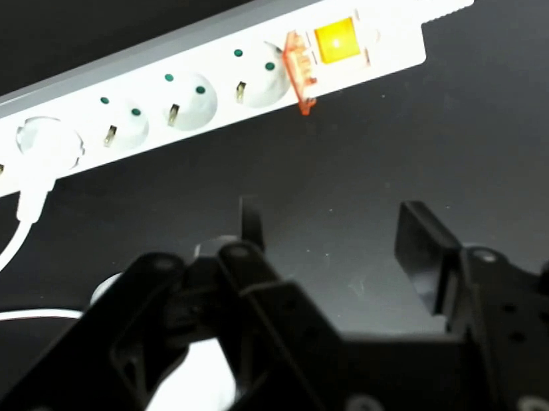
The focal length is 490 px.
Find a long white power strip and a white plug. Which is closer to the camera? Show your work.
Long white power strip: pixel (326, 34), depth ≈ 23.4 cm
White plug: pixel (48, 139), depth ≈ 28.8 cm
Comparison: 23.4 < 28.8
Closer to the camera: long white power strip
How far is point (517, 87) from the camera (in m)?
0.30
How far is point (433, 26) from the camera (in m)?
0.28
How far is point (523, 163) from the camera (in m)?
0.34
